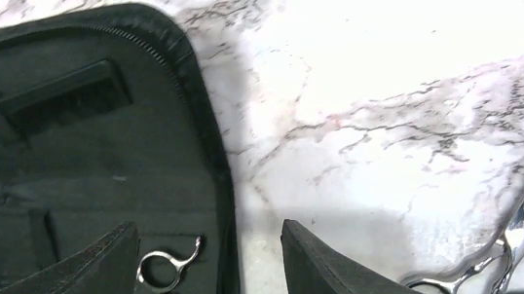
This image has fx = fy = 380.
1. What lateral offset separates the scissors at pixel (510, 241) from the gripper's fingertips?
right 13.2 cm
